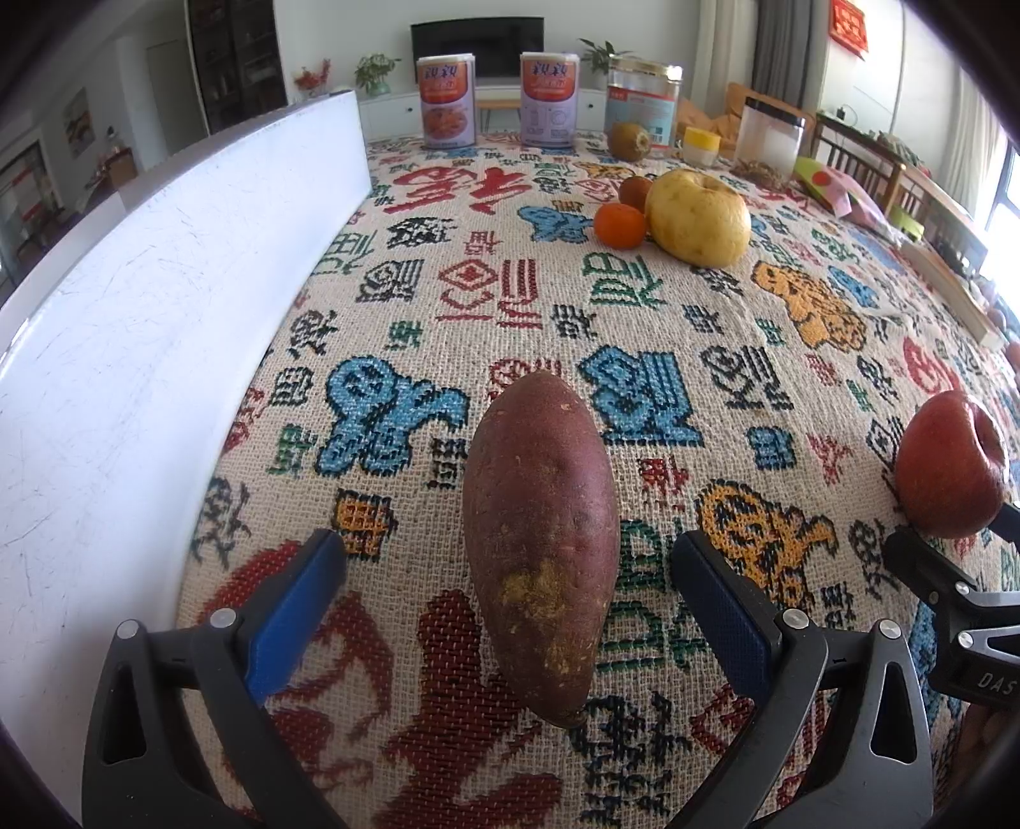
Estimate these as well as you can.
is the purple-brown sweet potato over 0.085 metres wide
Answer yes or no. No
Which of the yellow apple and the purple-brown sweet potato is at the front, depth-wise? The closer one is the purple-brown sweet potato.
